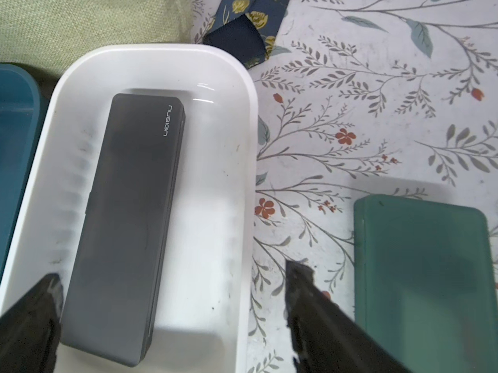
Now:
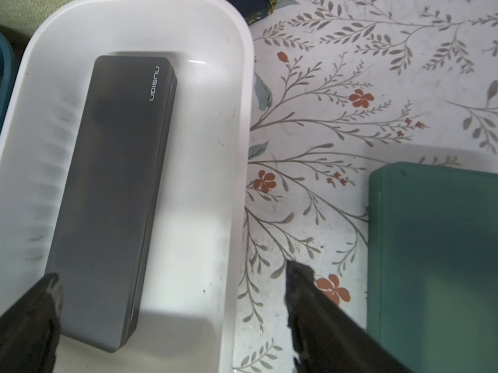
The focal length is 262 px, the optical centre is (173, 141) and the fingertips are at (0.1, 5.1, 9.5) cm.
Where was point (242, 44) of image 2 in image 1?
[246, 91]
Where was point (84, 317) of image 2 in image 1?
[106, 334]
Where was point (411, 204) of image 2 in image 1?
[388, 230]
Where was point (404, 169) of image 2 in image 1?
[381, 200]
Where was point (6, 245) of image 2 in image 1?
[32, 266]
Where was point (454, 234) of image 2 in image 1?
[423, 255]
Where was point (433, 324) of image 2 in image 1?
[409, 333]
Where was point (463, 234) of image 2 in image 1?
[430, 255]
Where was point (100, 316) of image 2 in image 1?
[120, 333]
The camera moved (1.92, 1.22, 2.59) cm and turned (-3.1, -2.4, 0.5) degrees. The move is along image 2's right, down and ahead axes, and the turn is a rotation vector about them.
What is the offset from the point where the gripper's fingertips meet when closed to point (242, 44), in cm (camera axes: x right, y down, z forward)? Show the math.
In image 1: (246, 91)
Lens distortion: small, but non-square pixels can throw off triangulation
Depth by eye ≈ 15.4 cm
Right of the camera ≈ 4.1 cm
Down from the camera ≈ -5.3 cm
From the fingertips = (right, down, depth) − fingertips = (4.1, -5.3, 15.4) − (0.1, 5.1, 9.5) = (4.0, -10.4, 5.9) cm
Would the fingertips close on that exact spot? no
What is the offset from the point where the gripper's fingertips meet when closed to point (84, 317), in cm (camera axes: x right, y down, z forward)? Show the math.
In image 1: (106, 334)
Lens distortion: small
Corrected for the turn = (106, 334) rotated by (3.1, 2.4, -0.5) degrees = (121, 312)
Parallax in x = 121 − 84 = 37 px
Pixels from centre = 121 − 173 = -52 px
Depth = (focal length × move right − pixels from centre × move ahead) / parallax = (262 × 1.92 − (-52) × 2.59) / 37 = (503.04 − (-134.68)) / 37 = 637.72 / 37 = 17.2 cm
Right of the camera ≈ -5.8 cm
Down from the camera ≈ 10.8 cm
From the fingertips = (right, down, depth) − fingertips = (-5.8, 10.8, 17.2) − (0.1, 5.1, 9.5) = (-5.9, 5.7, 7.7) cm
Would the fingertips close on that exact spot? no
